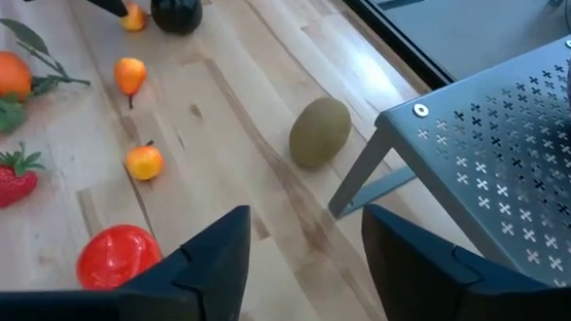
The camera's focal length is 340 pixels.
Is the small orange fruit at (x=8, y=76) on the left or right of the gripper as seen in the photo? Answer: Left
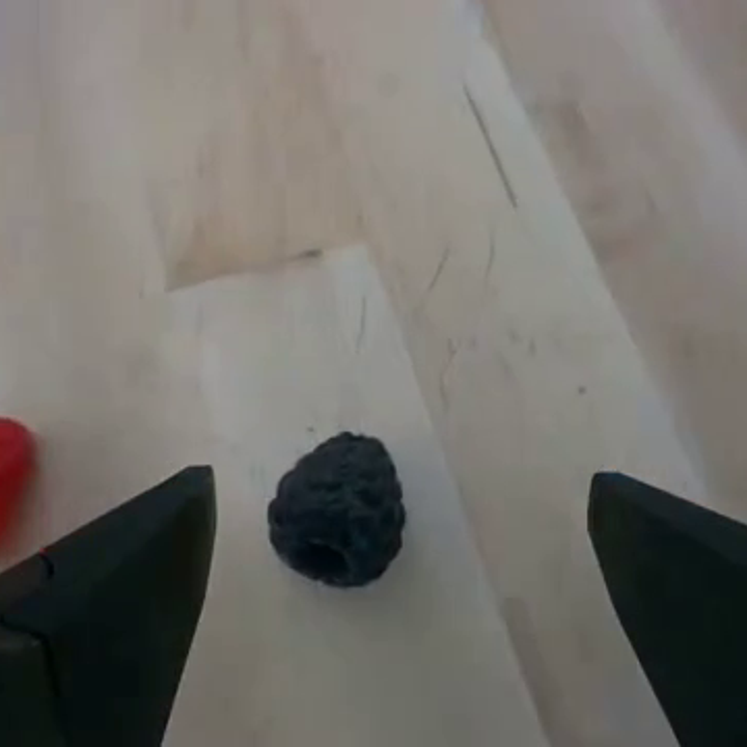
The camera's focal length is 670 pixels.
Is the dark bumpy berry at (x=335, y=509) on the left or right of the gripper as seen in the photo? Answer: Left
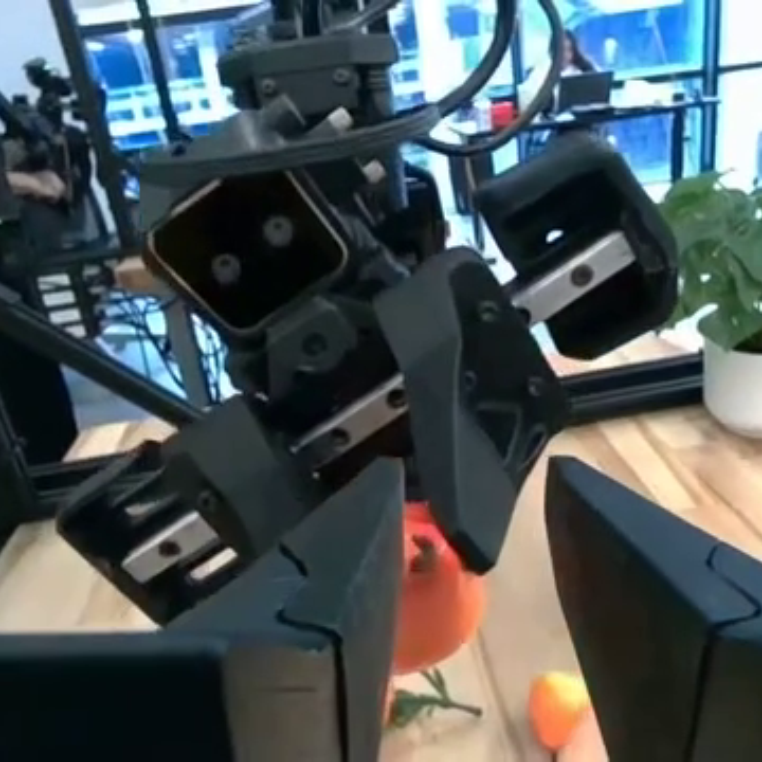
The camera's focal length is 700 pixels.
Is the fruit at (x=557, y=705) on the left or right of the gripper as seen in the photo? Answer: Right
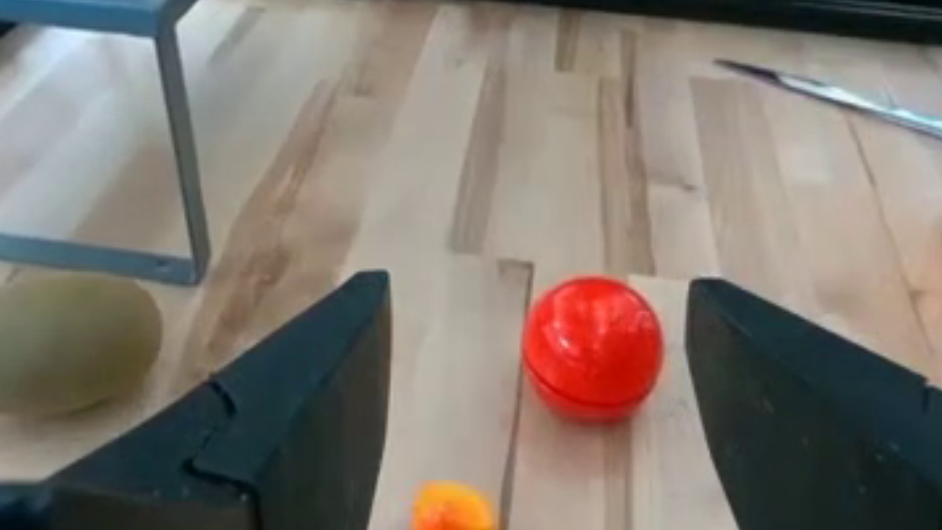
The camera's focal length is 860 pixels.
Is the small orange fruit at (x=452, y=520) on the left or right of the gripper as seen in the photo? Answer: Left
